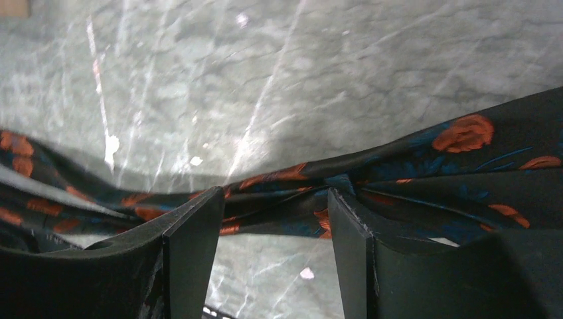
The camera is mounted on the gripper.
Operator: Judging by depth only, is point (x=403, y=223) nearer to the viewer than point (x=62, y=33)? Yes or no?
Robot: Yes.
Operator: which is nearer, point (x=447, y=139) or point (x=182, y=46)
Robot: point (x=447, y=139)
Operator: does point (x=411, y=184) exceed 20 centimetres in distance from the camera
Yes or no?
Robot: No.
Operator: Which has the larger distance to the camera, point (x=193, y=66) or point (x=368, y=170)?
Robot: point (x=193, y=66)
